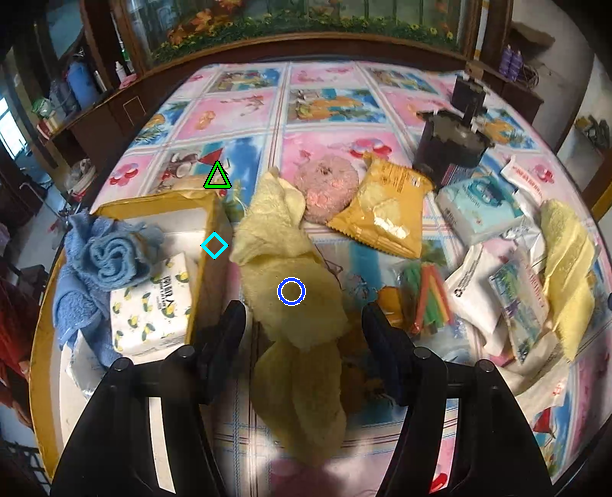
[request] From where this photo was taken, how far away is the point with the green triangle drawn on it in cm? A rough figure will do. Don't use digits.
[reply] Twenty-one centimetres
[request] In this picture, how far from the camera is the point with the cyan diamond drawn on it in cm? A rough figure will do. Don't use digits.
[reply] Thirteen centimetres
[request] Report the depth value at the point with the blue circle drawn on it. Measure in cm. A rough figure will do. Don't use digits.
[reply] Eleven centimetres
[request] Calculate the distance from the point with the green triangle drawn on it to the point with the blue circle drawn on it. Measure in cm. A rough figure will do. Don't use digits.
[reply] Sixteen centimetres
